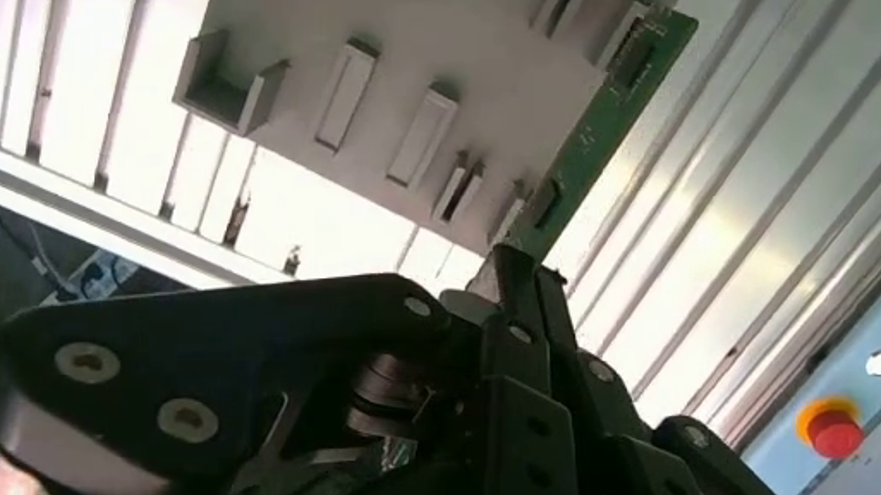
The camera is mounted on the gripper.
**Do you know how wide the red stop button is (centimetres)? A rough figure will do. Don't use digits.**
Three centimetres

**How far does the camera sit from the red stop button (centimetres)? A rough figure will do. Don't use digits.**
Forty-one centimetres

